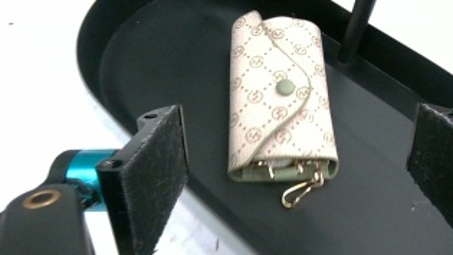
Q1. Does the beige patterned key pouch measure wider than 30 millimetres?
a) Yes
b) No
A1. a

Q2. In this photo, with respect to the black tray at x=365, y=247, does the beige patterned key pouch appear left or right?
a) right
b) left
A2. b

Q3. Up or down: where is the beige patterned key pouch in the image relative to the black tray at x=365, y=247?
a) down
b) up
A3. b

